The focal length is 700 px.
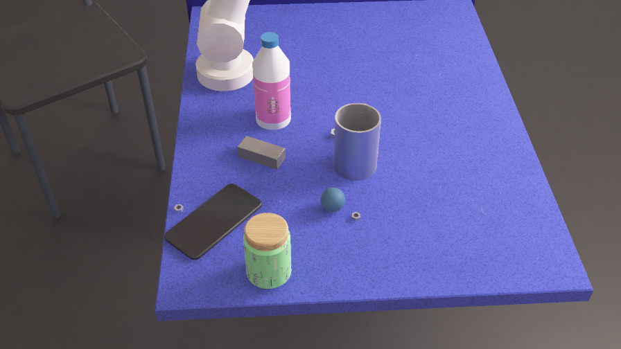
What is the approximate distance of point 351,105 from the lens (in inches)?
45.96

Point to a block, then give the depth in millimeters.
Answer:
[261,152], 1204 millimeters

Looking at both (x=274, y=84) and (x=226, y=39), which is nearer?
(x=274, y=84)

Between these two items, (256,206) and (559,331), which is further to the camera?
(559,331)

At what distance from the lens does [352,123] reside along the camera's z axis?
1195 millimetres

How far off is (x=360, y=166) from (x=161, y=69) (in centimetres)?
185.4

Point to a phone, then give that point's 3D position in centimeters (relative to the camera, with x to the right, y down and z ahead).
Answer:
[213,221], at (-15.4, 7.4, 111.4)

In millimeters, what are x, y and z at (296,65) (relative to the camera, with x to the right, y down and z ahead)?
(-29, -222, 1428)

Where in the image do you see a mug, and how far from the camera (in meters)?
(355, 145), 1.134 meters

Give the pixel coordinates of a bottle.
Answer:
(272, 84)

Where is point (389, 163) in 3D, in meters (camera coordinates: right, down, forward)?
(0.138, -0.019, 1.221)

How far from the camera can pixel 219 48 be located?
4.273 feet

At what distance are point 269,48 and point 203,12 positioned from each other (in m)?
0.21

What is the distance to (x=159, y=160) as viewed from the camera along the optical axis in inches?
94.11

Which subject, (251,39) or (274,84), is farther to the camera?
(251,39)

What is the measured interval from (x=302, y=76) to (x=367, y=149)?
31.8 centimetres

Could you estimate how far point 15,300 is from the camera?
203.7 centimetres

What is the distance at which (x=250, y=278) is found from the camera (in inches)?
40.39

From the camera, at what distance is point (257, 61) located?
1202 mm

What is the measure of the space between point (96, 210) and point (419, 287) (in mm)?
1521

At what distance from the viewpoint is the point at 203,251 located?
107.0 cm
